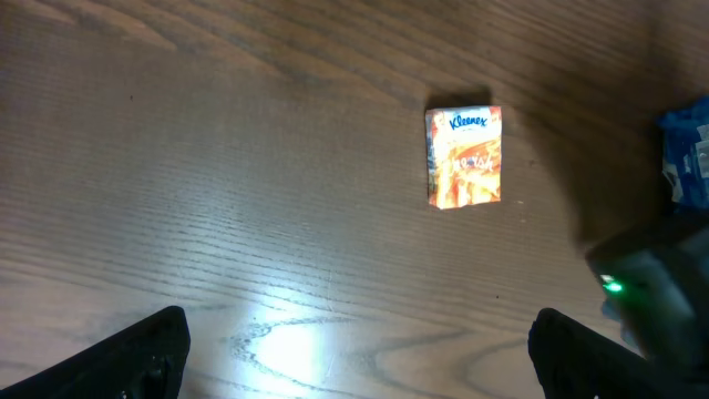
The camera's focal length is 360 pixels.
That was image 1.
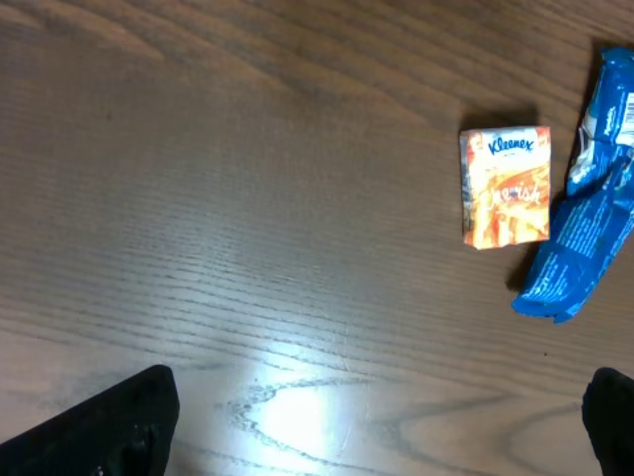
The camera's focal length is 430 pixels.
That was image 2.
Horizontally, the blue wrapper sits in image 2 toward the right.
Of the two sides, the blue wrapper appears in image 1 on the right.
